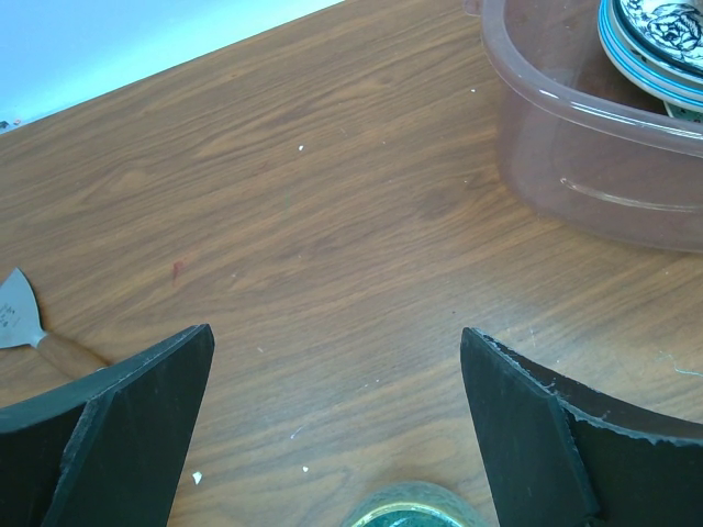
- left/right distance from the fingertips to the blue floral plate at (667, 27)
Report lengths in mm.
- Centering the tool tip on the blue floral plate at (667, 27) calls for a sideways translation of 268 mm right.
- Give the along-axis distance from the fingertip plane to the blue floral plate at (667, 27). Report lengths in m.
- To be level with the blue floral plate at (667, 27), the gripper must still advance 0.302 m.
